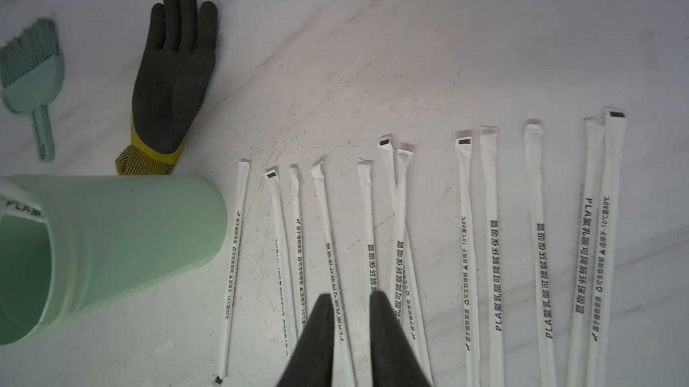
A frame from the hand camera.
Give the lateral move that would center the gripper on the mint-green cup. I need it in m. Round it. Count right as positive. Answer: -0.17
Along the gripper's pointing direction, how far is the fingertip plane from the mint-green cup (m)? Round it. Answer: 0.10
